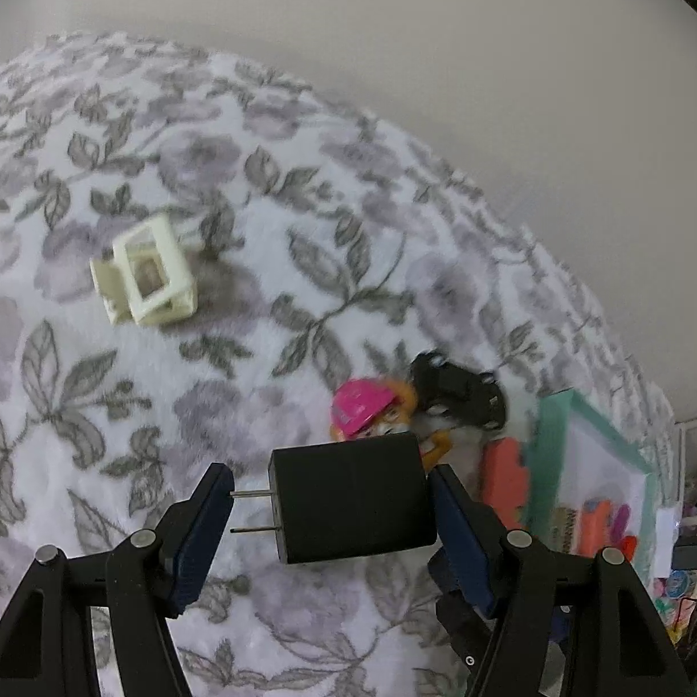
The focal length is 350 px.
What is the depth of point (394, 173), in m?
0.243
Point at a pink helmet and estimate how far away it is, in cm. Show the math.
Pixel: (358, 400)
Endpoints: (333, 423), (380, 382)
Size in pixels = √((380 - 333)² + (423 - 382)²) = 62 px
Physical size ≈ 2.7 cm
Distance = focal length × physical size / size in pixels = 350 × 2.7 / 62 = 15.2 cm
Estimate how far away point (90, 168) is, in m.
0.160
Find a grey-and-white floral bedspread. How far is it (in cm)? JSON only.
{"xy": [26, 424], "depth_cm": 11.7}
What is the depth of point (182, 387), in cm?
15.0
